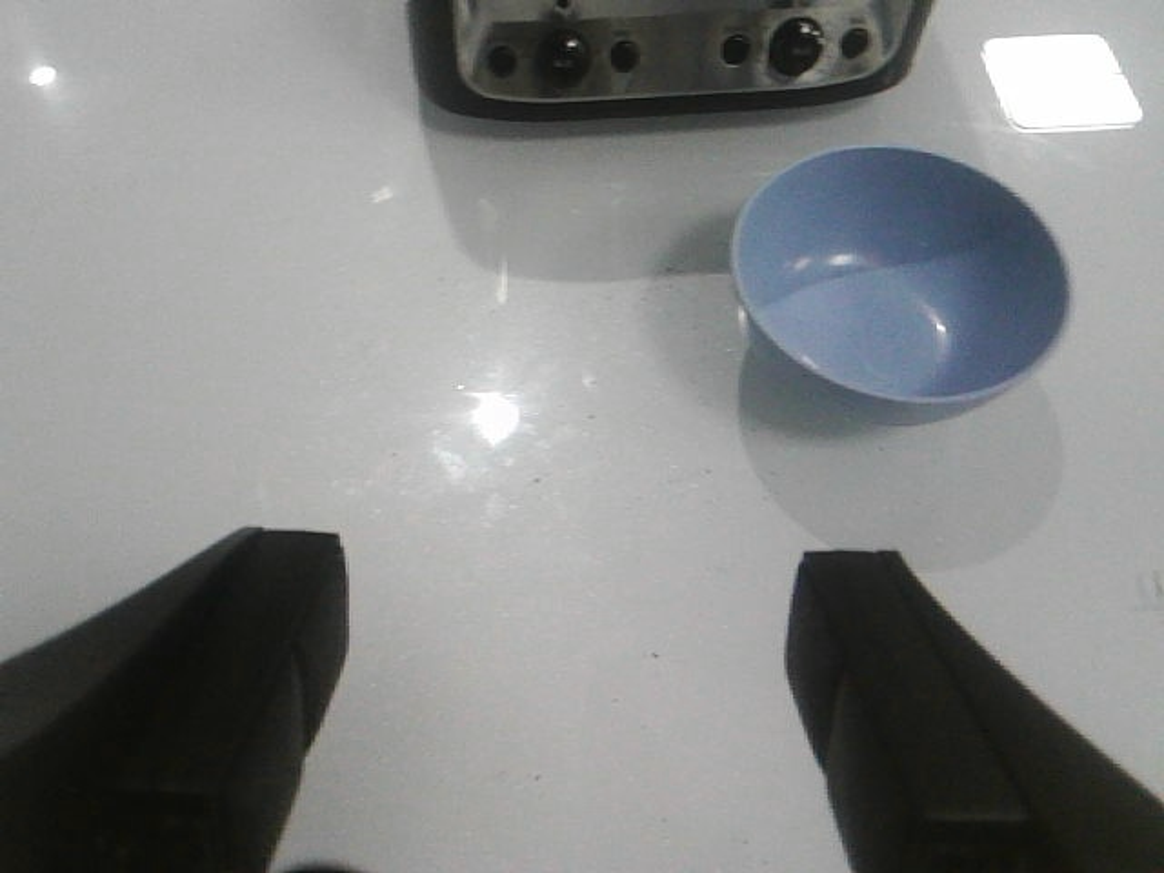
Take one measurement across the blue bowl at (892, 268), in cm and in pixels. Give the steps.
True span ~ 13.0 cm
Edges: (766, 185), (1035, 365)
Span in the image = sqrt((1035 - 766)**2 + (365 - 185)**2) = 324 px
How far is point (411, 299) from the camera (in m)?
0.42
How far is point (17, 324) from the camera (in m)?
0.42
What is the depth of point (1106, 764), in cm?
7.5
